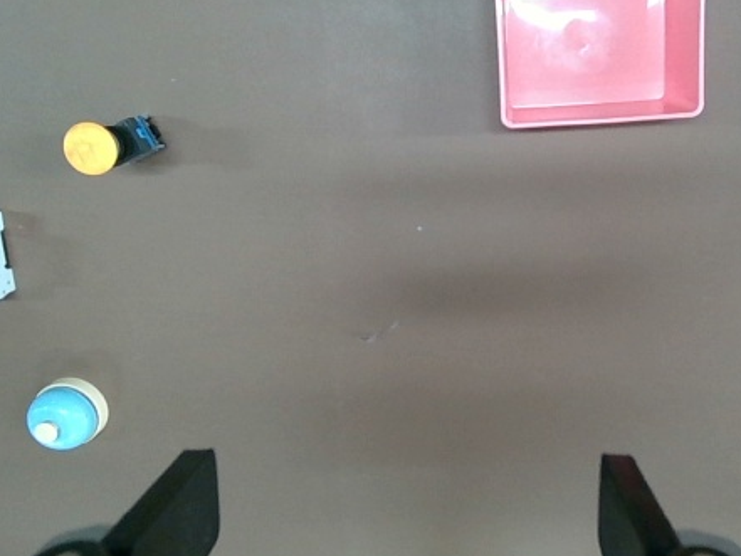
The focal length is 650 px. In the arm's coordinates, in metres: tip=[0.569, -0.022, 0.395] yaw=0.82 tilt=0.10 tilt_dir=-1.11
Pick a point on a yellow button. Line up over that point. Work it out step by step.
Yellow button: pixel (93, 148)
Going straight down, the gripper lands at: (457, 205)
Error right in the image ≈ -0.265 m
Error up in the image ≈ 0.058 m
Image right, in the arm's axes = (cos(yaw), sin(yaw)) = (cos(0.82), sin(0.82)) = (0.682, 0.731)
Image up, in the arm's axes = (-sin(yaw), cos(yaw)) = (-0.731, 0.682)
Move = error right × image right + error up × image up = -0.265 × (0.682, 0.731) + 0.058 × (-0.731, 0.682) = (-0.223, -0.154) m
Target = tip + move = (0.569, -0.022) + (-0.223, -0.154) = (0.346, -0.176) m
Distance to move = √((-0.223)² + (-0.154)²) = 0.271 m
Lined up before moving (within 0.02 m)? 0.271 ≥ 0.02, so no
